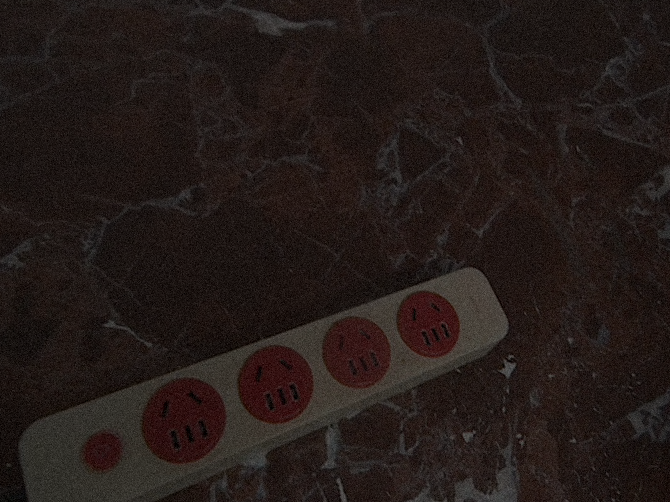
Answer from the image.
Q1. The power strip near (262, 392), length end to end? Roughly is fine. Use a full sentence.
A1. The longest visible dimension of the power strip near (262, 392) is 0.25 meters.

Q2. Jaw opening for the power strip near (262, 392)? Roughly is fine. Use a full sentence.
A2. The physical width of the power strip near (262, 392) comes out to 0.05 meters.

